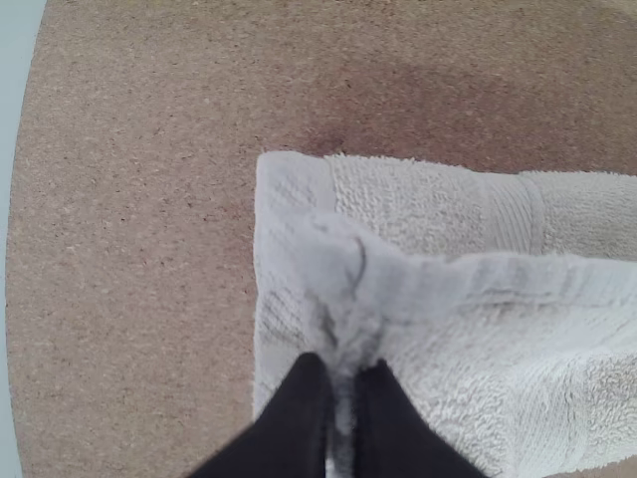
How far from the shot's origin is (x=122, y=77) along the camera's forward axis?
0.172 meters

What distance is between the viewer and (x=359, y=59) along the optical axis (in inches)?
7.24

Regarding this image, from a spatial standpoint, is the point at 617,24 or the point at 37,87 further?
the point at 617,24

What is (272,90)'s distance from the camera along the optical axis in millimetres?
179

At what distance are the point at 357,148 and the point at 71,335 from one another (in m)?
0.120

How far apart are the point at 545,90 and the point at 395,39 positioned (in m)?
0.063

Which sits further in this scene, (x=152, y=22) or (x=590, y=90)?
(x=590, y=90)

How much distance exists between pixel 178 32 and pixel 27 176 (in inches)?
3.00

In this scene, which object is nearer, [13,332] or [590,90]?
[13,332]

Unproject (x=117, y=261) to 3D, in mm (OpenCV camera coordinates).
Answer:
(-76, 4, 172)

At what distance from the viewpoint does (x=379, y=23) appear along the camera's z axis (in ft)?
0.606

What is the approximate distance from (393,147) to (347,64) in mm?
34

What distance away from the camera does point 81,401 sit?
17.0cm

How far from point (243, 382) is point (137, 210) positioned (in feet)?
0.224

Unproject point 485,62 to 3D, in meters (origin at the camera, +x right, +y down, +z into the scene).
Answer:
(0.054, -0.070, 0.191)

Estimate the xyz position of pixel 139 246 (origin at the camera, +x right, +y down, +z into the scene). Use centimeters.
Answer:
(-6.8, -0.1, 17.4)

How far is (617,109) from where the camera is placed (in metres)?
0.201

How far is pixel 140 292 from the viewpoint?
0.174 metres

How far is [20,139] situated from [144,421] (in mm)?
113

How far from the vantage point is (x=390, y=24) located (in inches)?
7.30

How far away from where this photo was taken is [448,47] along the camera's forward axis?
7.43 inches
